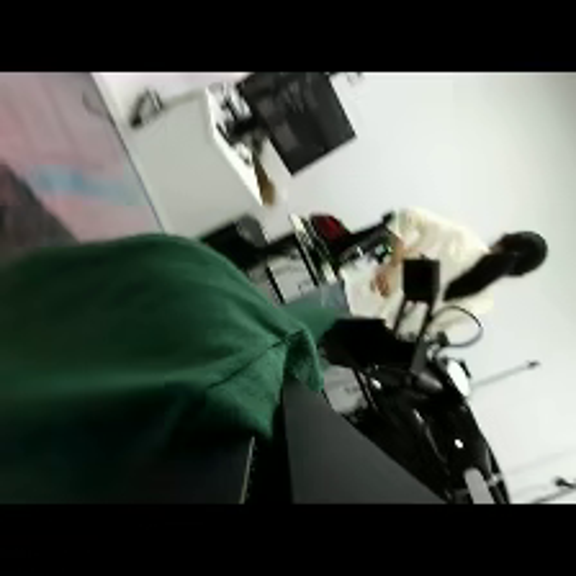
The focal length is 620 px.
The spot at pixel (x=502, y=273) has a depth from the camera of 2.2 m.
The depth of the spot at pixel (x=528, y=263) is 2.2 m.
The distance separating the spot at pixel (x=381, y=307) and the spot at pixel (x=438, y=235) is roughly 0.3 m.
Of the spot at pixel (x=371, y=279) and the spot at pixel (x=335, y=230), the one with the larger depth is the spot at pixel (x=335, y=230).
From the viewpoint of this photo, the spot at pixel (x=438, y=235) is 2.3 m away.
